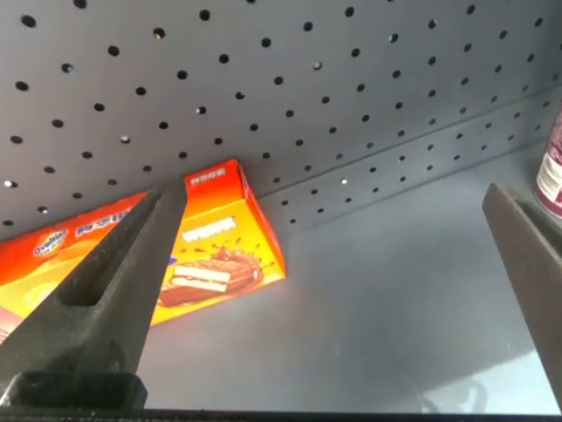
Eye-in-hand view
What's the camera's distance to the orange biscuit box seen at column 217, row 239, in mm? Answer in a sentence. In camera coordinates, the orange biscuit box seen at column 217, row 239 has a depth of 254 mm.
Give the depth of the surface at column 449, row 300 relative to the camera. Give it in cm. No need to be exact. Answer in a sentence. The depth of the surface at column 449, row 300 is 26 cm.
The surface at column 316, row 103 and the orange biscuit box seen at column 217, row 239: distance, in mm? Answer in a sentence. The Euclidean distance from the surface at column 316, row 103 to the orange biscuit box seen at column 217, row 239 measures 110 mm.
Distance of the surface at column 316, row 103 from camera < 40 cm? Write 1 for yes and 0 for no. 1
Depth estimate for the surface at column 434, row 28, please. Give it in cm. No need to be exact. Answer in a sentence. From the lens, the surface at column 434, row 28 is about 23 cm away.
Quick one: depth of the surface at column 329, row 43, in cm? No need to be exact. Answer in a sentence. The surface at column 329, row 43 lies at roughly 22 cm from the camera.
